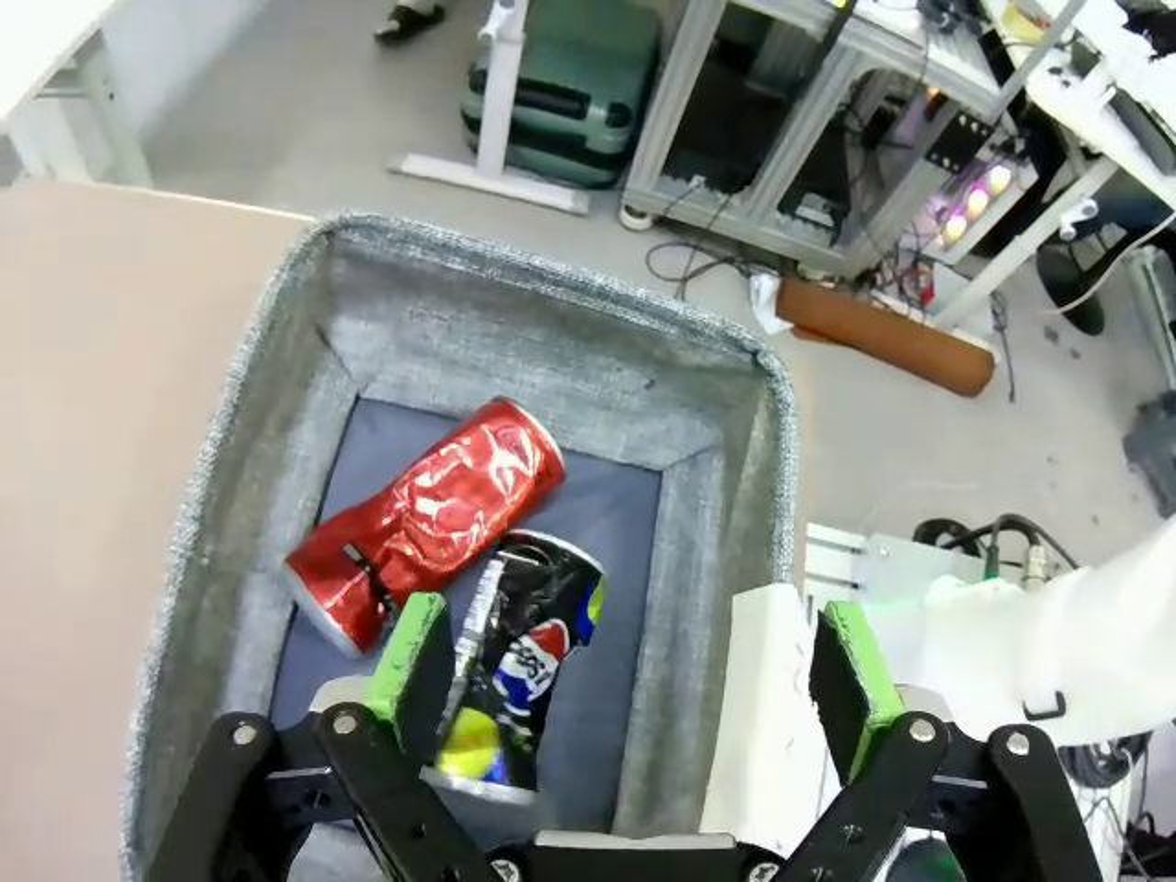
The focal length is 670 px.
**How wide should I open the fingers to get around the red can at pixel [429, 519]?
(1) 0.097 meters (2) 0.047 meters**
2

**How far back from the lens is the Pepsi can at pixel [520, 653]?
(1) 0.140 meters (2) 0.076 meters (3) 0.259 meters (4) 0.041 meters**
3

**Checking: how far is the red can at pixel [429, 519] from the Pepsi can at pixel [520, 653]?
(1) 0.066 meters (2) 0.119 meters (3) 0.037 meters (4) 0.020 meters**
1

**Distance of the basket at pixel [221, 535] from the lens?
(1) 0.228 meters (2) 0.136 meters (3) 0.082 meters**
1

